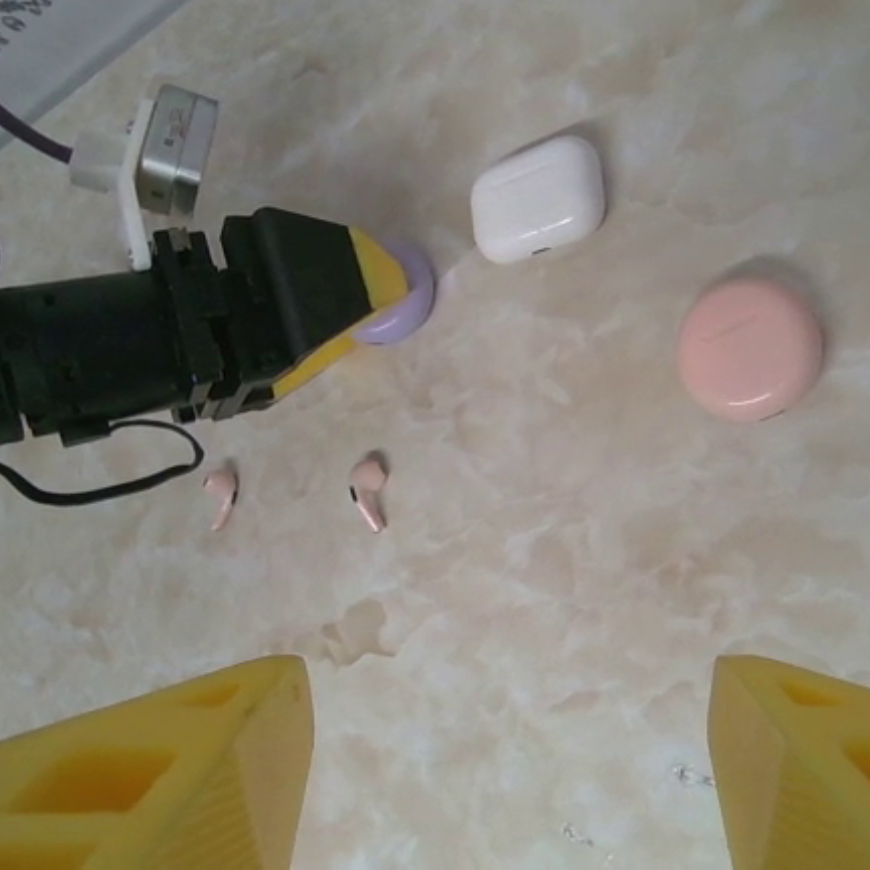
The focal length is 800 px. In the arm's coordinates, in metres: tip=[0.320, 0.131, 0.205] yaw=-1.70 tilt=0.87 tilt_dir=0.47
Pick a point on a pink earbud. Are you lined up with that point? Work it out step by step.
Pink earbud: at (369, 476)
Going straight down, the gripper lands at: (849, 621)
Offset right in the image: about -0.198 m
Offset up in the image: about 0.061 m
Image right, in the arm's axes = (cos(yaw), sin(yaw)) = (cos(-1.70), sin(-1.70)) = (-0.129, -0.992)
Image up, in the arm's axes = (-sin(yaw), cos(yaw)) = (0.992, -0.129)
Move = offset right * image right + offset up * image up = -0.198 * (-0.129, -0.992) + 0.061 * (0.992, -0.129) = (0.086, 0.189) m
Target = tip + move = (0.320, 0.131) + (0.086, 0.189) = (0.406, 0.320) m
Length of the move = sqrt(0.086^2 + 0.189^2) = 0.208 m
Lined up (within 0.02 m)? 0.208 >= 0.02, so no
